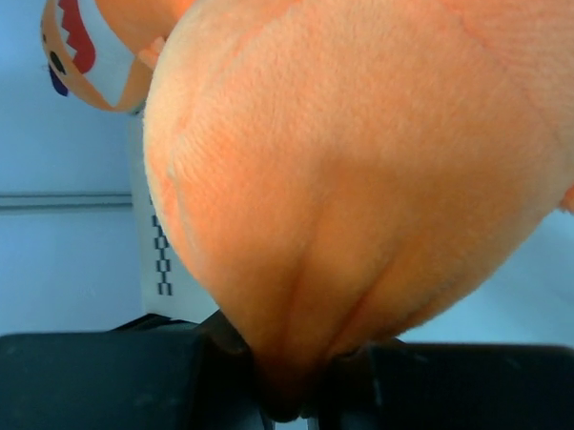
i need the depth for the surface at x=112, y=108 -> 340 mm.
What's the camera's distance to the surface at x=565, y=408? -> 29 mm.
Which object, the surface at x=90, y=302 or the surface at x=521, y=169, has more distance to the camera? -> The surface at x=90, y=302.
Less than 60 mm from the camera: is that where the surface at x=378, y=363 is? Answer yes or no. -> Yes.
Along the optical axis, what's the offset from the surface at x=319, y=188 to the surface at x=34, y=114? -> 547 mm.
